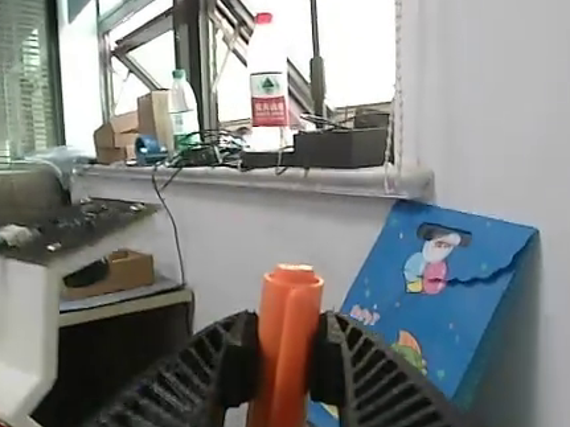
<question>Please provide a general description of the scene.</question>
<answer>The photograph shows a gripper with dark, ribbed fingers holding an orange cylindrical object in an indoor space. Behind it, a windowsill holds plastic bottles, boxes and tangled cables, and a blue bag with cartoon decorations leans against a white wall. A cluttered surface and a shelf bearing a cardboard box are visible on the left.</answer>
<question>What depth would a depth sensor at the camera report for the marker at [279, 401]? In meters, please. Format: JSON</question>
<answer>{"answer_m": 0.12}</answer>
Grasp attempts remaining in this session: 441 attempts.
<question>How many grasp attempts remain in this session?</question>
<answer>441 attempts</answer>
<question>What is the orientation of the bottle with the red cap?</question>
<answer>Standing upright</answer>
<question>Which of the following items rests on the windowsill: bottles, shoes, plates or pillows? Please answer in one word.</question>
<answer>Bottles</answer>
<question>From this vantage point, how far off is the point at [45, 16]? In meters, please. Format: JSON</question>
<answer>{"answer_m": 2.52}</answer>
<question>How far back from the lens is the point at [366, 19]? In meters, please. Format: JSON</question>
<answer>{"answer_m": 1.10}</answer>
